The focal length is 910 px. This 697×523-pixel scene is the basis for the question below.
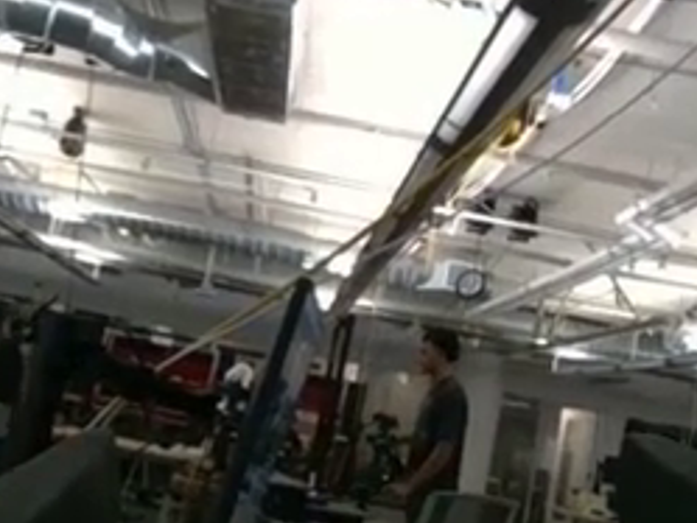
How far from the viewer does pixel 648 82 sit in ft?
8.448

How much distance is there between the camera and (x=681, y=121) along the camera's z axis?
2861 mm

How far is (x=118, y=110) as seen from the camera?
3732 millimetres

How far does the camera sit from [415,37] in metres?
2.628

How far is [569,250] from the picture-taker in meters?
4.218

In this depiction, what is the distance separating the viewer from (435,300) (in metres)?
4.373

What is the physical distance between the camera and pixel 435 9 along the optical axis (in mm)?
2461

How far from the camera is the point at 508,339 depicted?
472.7cm

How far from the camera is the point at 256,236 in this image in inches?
170.84
